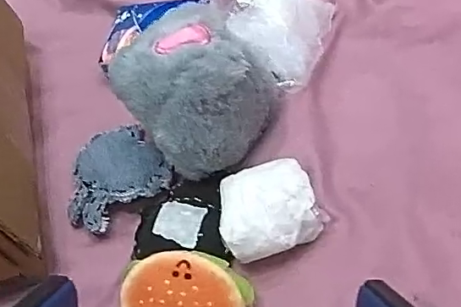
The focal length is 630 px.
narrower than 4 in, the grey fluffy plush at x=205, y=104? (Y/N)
Y
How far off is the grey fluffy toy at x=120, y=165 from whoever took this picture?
13.9 in
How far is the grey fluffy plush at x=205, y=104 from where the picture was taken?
11.6 in
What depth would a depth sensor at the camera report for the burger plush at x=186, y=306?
10.7 in
